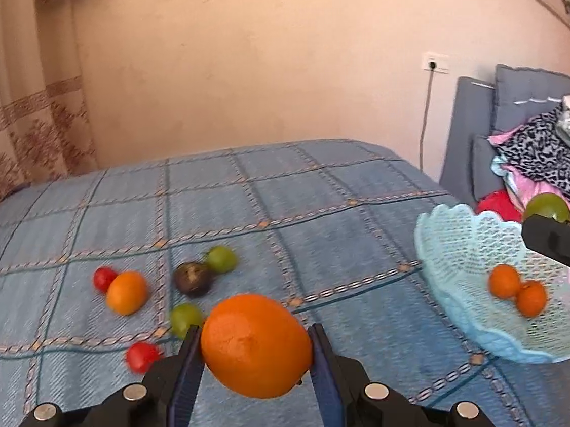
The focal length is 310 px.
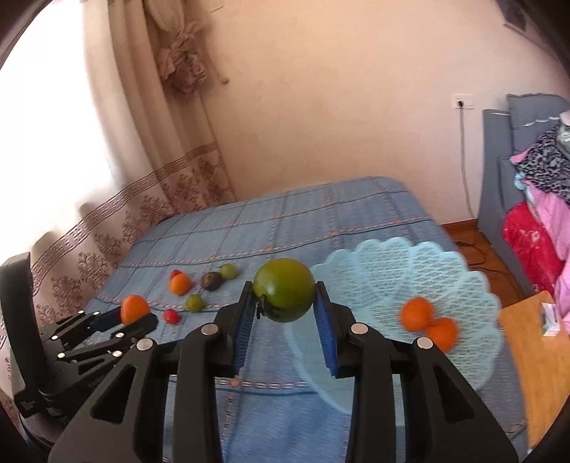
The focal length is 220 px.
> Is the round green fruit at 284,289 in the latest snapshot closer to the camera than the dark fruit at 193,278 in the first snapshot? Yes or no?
Yes.
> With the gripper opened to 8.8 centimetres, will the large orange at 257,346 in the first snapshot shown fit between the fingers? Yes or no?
Yes.
